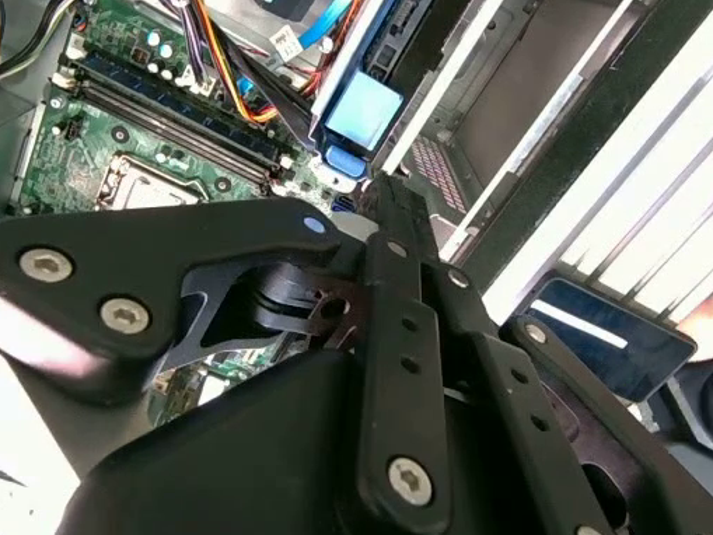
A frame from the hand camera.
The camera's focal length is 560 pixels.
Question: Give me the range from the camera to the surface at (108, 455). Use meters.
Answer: 0.061 m

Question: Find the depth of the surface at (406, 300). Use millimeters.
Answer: 100 mm

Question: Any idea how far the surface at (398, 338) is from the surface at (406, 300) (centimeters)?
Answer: 1.3 cm

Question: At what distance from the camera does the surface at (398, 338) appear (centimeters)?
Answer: 8.9 cm

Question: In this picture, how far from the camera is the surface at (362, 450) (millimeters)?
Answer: 66 mm

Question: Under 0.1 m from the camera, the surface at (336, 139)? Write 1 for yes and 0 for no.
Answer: 0

